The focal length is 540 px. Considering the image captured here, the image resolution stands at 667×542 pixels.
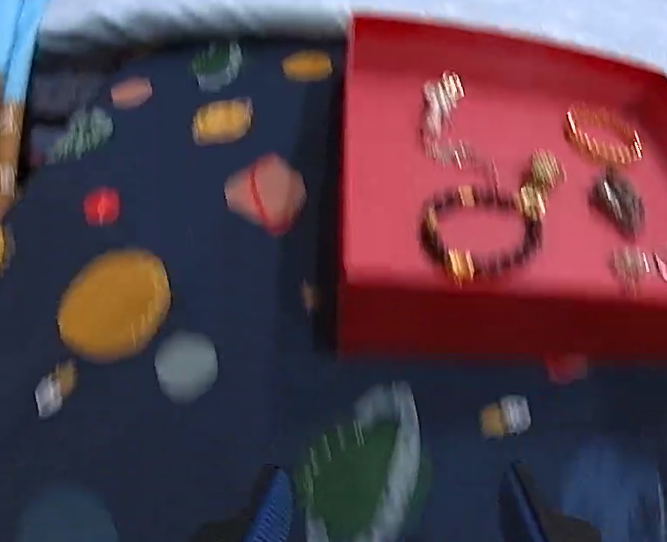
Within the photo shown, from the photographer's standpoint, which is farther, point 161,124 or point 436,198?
point 161,124

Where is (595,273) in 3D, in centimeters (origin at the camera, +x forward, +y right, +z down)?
(24.9, 13.1, -0.1)

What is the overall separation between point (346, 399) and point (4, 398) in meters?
0.141

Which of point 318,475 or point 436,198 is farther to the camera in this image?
point 436,198

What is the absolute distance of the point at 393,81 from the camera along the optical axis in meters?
0.359

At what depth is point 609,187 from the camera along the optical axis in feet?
0.922

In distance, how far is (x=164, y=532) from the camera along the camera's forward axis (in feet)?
0.521

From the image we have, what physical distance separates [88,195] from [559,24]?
0.389 m

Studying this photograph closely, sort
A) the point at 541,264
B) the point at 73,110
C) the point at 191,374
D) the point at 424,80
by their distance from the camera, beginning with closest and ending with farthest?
the point at 191,374 < the point at 541,264 < the point at 424,80 < the point at 73,110

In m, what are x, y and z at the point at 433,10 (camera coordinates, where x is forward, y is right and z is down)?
(0.380, 0.072, -0.205)

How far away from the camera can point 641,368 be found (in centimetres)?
21.0

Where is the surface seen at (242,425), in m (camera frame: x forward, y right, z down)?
(0.188, -0.034, 0.055)

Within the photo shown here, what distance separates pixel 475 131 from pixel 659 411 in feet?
0.669

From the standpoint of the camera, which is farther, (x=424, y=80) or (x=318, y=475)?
(x=424, y=80)

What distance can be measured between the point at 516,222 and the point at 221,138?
0.173 m

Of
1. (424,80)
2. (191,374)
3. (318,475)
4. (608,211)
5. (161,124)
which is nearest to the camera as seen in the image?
(318,475)

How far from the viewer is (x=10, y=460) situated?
170mm

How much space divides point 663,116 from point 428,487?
33.0 centimetres

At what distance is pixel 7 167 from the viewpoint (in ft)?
1.024

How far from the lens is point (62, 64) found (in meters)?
0.384

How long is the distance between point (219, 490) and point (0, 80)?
320mm

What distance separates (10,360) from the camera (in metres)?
0.199

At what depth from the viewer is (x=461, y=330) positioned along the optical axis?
192 mm
